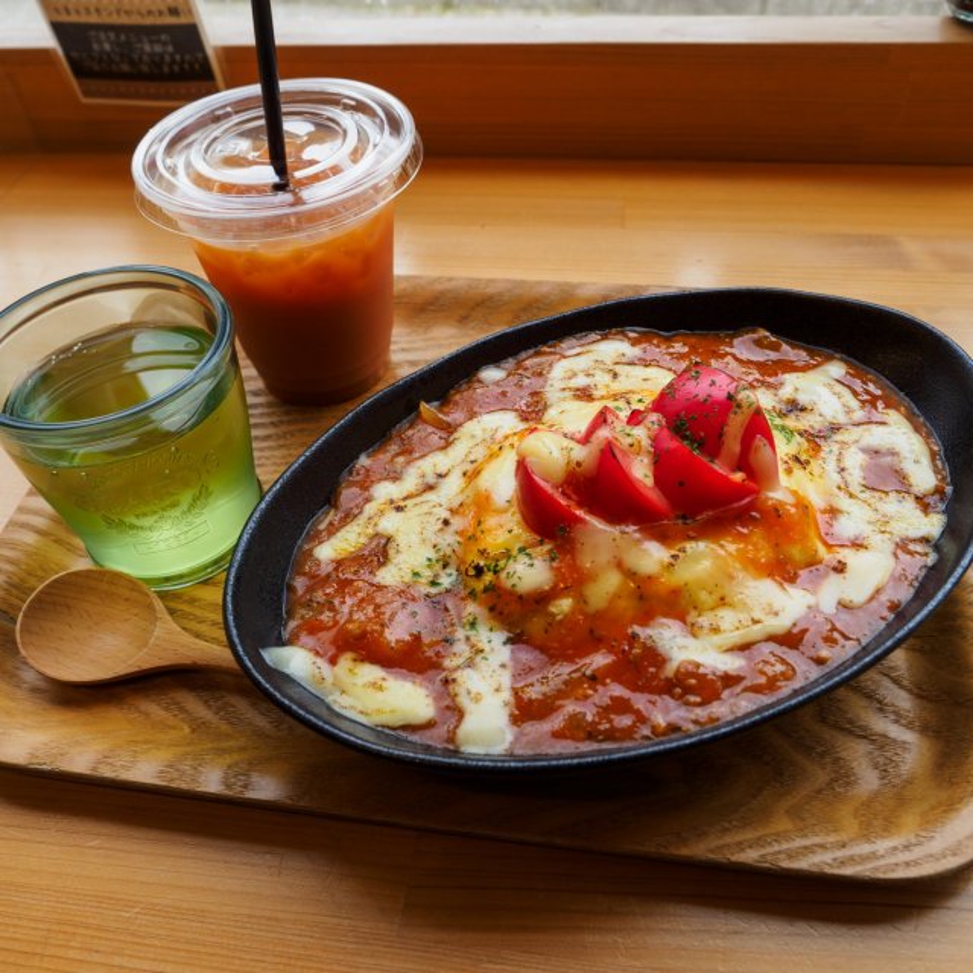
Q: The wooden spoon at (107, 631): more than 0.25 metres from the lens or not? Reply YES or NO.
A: YES.
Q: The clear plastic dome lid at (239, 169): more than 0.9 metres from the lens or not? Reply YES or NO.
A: NO.
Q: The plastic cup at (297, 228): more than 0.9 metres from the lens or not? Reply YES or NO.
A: NO.
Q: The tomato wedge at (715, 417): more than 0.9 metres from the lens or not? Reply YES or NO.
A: NO.
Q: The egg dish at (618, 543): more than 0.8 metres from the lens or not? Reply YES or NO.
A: NO.
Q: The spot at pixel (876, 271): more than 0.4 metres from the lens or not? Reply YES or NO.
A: YES.
